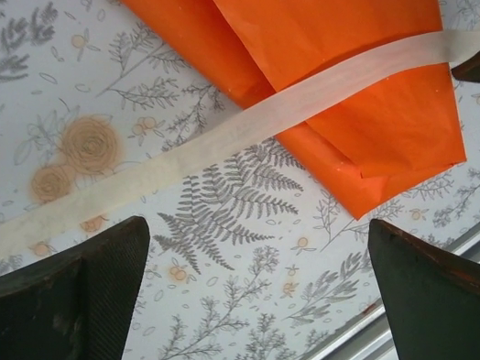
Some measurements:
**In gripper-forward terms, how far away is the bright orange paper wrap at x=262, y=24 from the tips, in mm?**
140 mm.

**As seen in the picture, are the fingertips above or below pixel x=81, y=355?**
Above.

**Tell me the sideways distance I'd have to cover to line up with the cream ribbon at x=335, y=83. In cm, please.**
Right: 5.4 cm.

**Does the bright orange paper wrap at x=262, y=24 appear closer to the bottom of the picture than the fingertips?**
No.

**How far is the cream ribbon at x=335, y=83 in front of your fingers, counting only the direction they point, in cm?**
13.1 cm.

